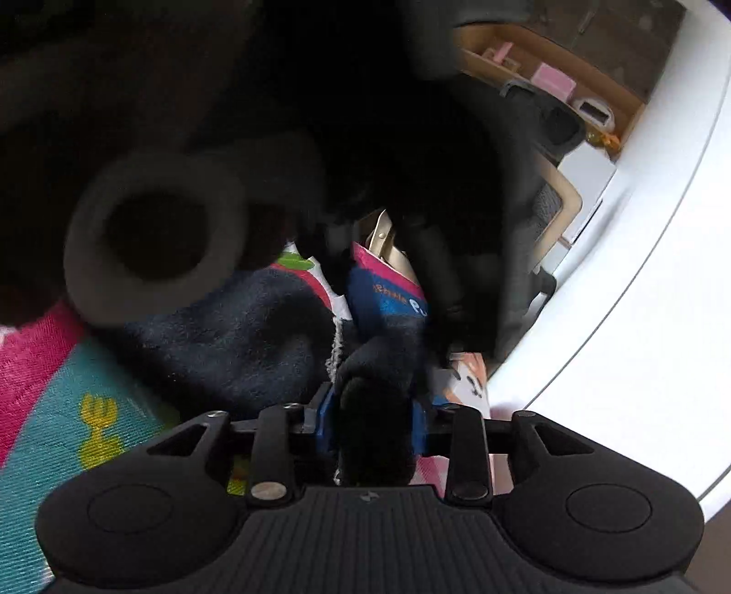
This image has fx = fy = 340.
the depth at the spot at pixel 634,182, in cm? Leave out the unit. 65.1
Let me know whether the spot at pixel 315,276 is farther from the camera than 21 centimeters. Yes.
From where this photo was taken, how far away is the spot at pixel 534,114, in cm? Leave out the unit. 67.3
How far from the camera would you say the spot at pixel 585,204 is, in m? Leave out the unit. 1.062
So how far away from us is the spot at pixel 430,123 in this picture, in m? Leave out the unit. 0.071
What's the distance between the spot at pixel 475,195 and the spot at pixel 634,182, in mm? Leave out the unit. 934
